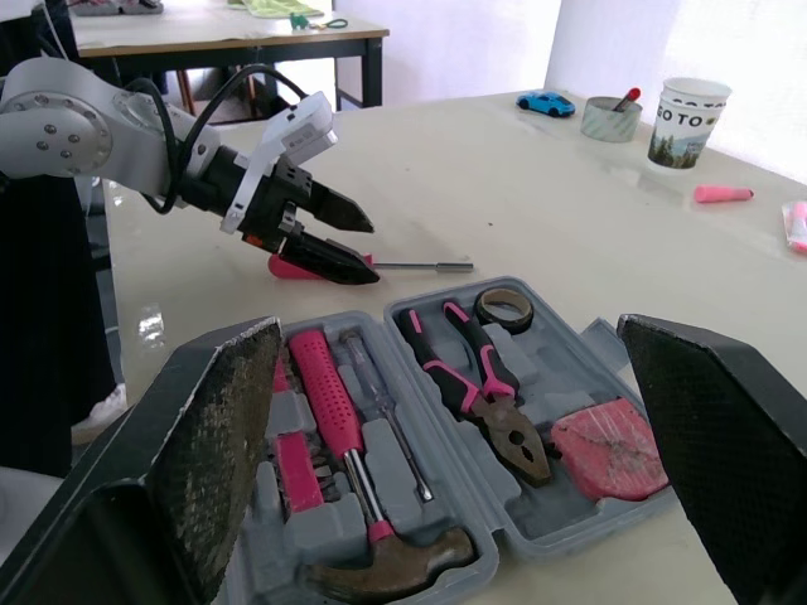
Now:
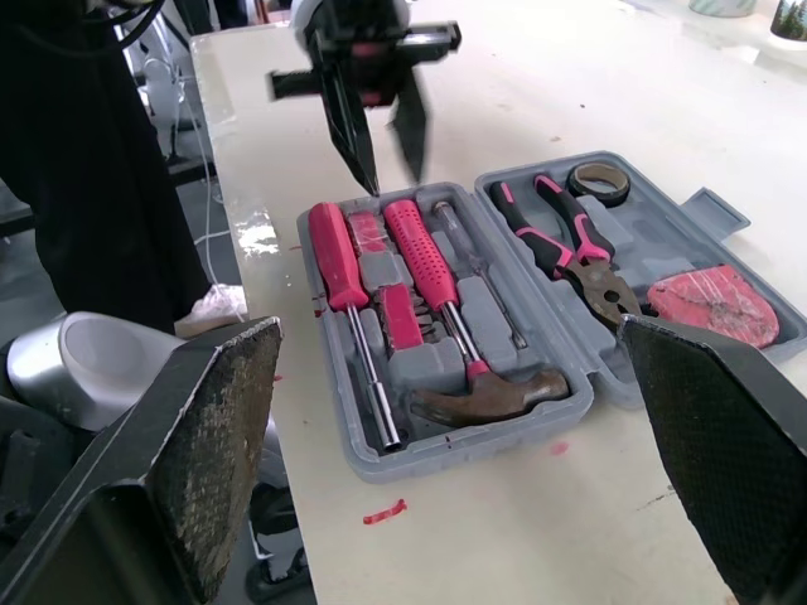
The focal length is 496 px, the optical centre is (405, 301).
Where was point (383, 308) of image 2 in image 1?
[278, 462]
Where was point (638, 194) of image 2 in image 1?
[541, 321]
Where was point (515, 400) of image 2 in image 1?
[417, 570]
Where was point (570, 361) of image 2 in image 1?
[475, 517]
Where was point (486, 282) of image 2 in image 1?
[391, 425]
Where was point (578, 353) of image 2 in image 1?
[483, 507]
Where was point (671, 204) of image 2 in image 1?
[571, 333]
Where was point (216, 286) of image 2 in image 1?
[121, 386]
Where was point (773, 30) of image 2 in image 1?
[650, 157]
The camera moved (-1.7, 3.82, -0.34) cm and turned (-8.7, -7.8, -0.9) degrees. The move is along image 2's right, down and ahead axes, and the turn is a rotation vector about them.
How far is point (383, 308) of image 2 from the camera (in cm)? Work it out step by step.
In image 1: (278, 462)
Lens distortion: small
Corrected for the turn = (278, 462) rotated by (8.7, 7.8, 0.9) degrees = (349, 378)
Disparity in y = 378 - 308 = 70 px
Pixels from centre = 378 - 301 = 77 px
Depth = (focal length * move down - pixels from centre * move ahead) / disparity = (496 * 3.82 - 77 * (-0.34)) / 70 = (1894.72 - (-26.18)) / 70 = 1920.9 / 70 = 27.4 cm
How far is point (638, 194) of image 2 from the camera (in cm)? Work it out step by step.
In image 1: (541, 321)
Lens distortion: small
Corrected for the turn = (541, 321) rotated by (8.7, 7.8, 0.9) degrees = (618, 247)
Disparity in y = 247 - 194 = 53 px
Pixels from centre = 247 - 301 = -54 px
Depth = (focal length * move down - pixels from centre * move ahead) / disparity = (496 * 3.82 - (-54) * (-0.34)) / 53 = (1894.72 - 18.36) / 53 = 1876.36 / 53 = 35.4 cm
